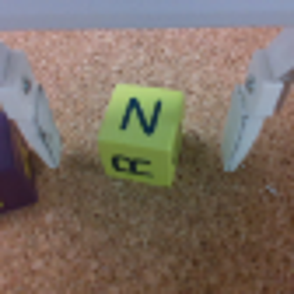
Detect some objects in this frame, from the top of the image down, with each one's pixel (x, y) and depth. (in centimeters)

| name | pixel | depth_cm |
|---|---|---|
| yellow-green letter cube | [141, 127] | 16.4 |
| dark purple box | [19, 187] | 16.9 |

